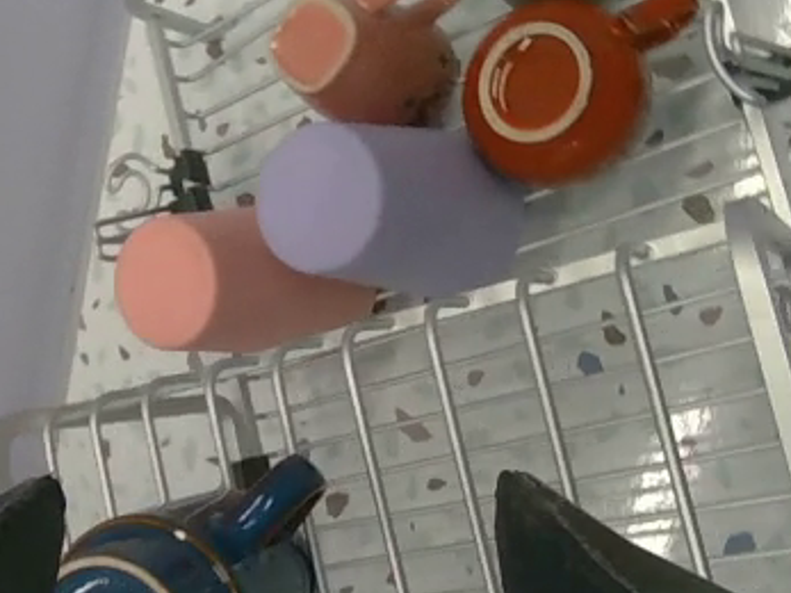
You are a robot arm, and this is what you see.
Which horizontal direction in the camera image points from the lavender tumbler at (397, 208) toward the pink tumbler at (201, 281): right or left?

left

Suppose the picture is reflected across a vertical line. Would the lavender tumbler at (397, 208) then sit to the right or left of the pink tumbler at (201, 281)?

left

